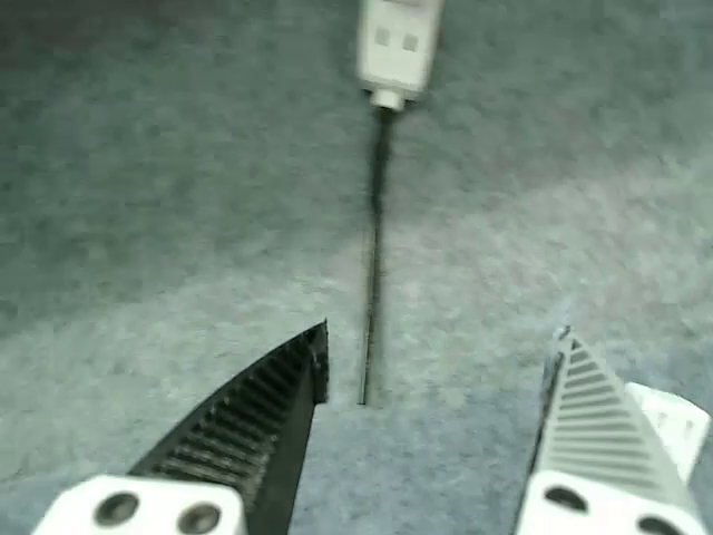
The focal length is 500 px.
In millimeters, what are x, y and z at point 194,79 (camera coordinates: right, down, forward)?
(-77, -89, 239)

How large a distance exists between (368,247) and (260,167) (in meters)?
0.06

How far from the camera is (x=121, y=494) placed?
73 mm

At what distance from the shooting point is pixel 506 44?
0.23 meters

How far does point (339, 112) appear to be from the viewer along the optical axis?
236 mm

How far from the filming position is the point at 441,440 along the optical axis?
241 millimetres

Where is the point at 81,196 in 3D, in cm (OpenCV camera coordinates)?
(-13.4, -3.5, 24.5)

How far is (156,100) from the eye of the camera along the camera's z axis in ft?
0.79

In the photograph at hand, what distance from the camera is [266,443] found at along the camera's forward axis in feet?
0.30

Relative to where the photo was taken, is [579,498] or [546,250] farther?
[546,250]

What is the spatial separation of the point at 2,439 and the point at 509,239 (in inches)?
10.60

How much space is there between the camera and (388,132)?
236mm

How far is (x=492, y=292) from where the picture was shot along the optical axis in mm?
236

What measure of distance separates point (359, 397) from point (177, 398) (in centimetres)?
8.9

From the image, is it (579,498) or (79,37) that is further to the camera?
(79,37)

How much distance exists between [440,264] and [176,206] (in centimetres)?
13.0

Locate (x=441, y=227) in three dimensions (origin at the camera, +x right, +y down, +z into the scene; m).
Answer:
(0.040, -0.019, 0.237)

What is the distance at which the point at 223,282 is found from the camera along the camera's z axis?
243 mm

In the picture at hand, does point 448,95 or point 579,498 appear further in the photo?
point 448,95

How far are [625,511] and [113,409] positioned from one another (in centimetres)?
24.1

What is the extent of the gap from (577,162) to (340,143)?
0.11 m
